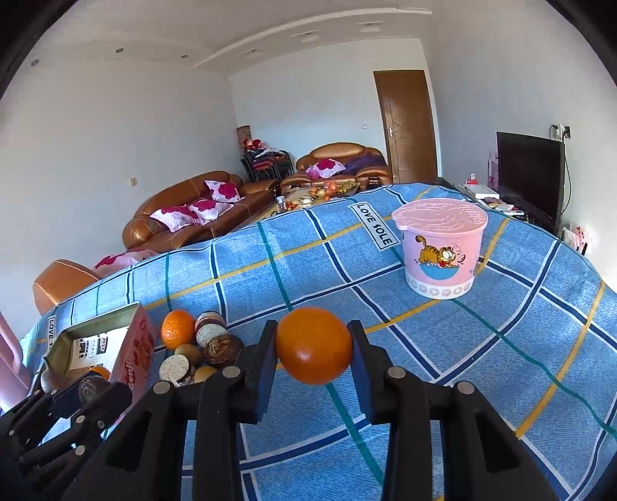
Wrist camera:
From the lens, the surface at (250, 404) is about 0.06 m away.
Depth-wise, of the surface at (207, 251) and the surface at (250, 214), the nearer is the surface at (207, 251).
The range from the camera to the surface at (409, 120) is 3.22 m.
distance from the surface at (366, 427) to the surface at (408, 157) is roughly 4.30 m
